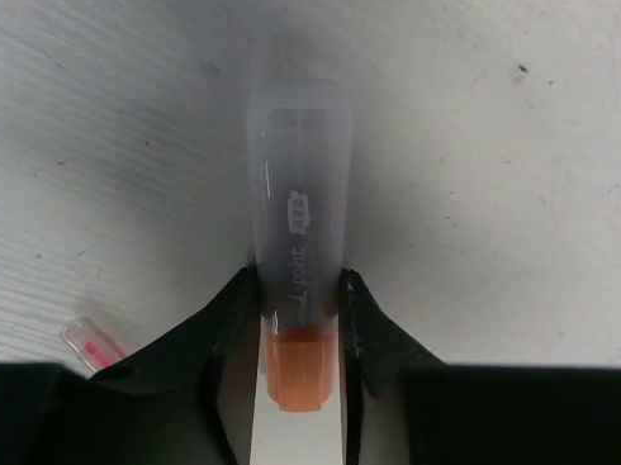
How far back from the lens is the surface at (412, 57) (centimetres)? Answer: 10.8 cm, roughly.
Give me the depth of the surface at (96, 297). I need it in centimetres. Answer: Maybe 15.1 cm.
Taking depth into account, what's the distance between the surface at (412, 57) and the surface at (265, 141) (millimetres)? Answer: Roughly 37 mm in a straight line.
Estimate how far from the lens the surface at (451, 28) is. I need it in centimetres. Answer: 10.4 cm.
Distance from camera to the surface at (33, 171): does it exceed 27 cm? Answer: No.
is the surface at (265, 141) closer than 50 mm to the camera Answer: No.
